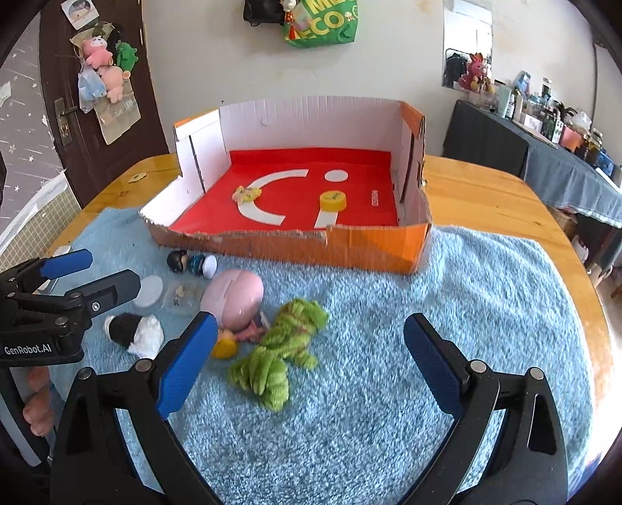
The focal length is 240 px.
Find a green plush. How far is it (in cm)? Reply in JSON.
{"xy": [260, 372], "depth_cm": 12.0}
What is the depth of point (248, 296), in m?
0.163
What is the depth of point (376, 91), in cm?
101.6
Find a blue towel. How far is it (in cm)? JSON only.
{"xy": [361, 425], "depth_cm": 11.1}
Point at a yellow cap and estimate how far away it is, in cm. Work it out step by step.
Position in the image: (331, 200)
Edge pixels: (319, 201), (346, 201)
Span in pixels = 346 - 319 = 27 px
Actual span ≈ 2.9 cm
Distance = focal length · actual span / span in pixels = 240 · 2.9 / 27 = 25.8 cm
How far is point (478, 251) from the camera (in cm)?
20.3
